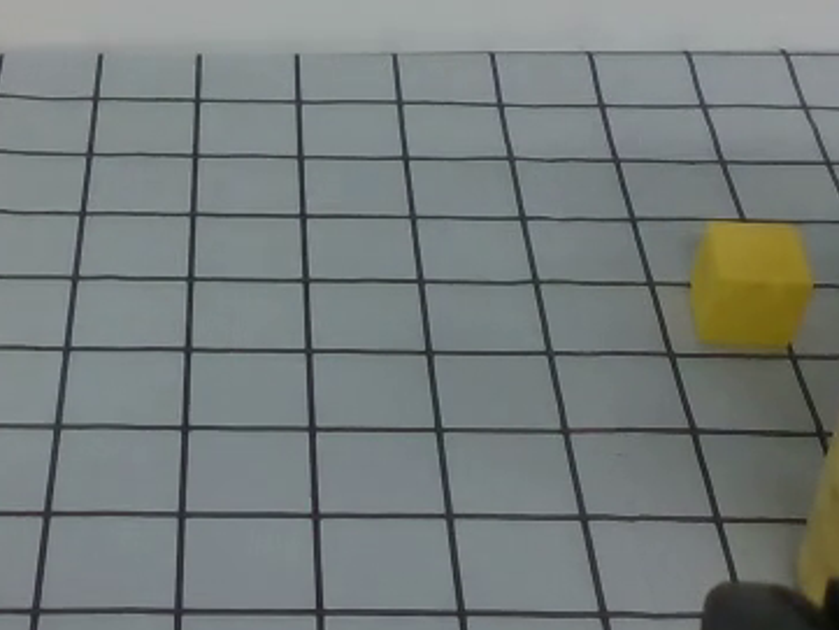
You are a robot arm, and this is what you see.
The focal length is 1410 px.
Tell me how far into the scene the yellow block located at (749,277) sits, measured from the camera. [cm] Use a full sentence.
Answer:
In camera coordinates, the yellow block located at (749,277) has a depth of 57.4 cm.
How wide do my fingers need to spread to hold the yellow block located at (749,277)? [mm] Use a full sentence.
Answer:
The span of the yellow block located at (749,277) from edge to edge is 49 mm.
